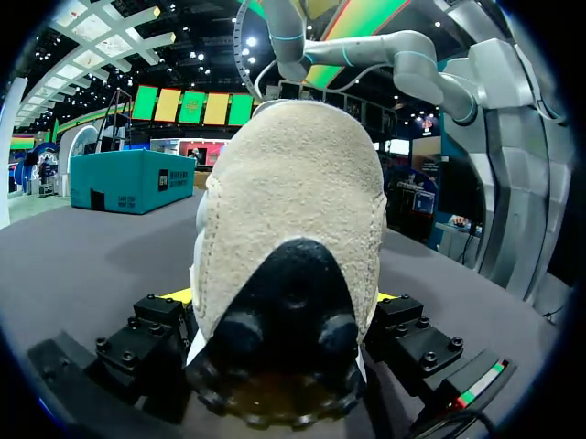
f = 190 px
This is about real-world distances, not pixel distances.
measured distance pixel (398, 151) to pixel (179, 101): 19.8 ft
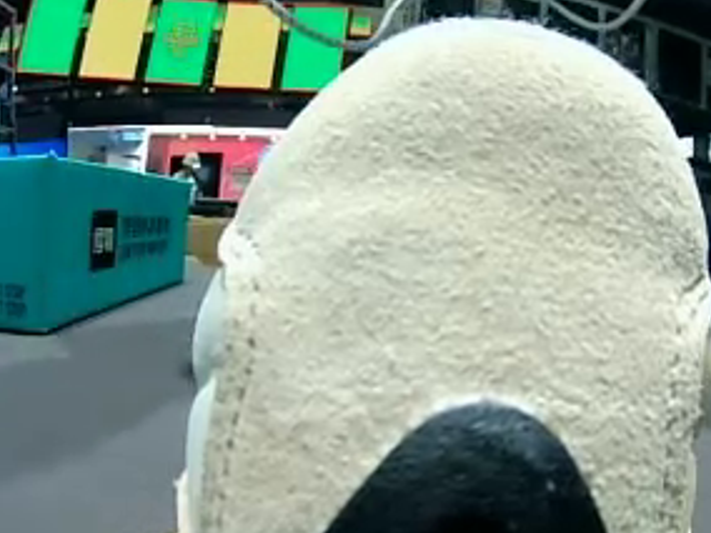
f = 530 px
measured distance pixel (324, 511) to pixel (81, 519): 0.5 ft
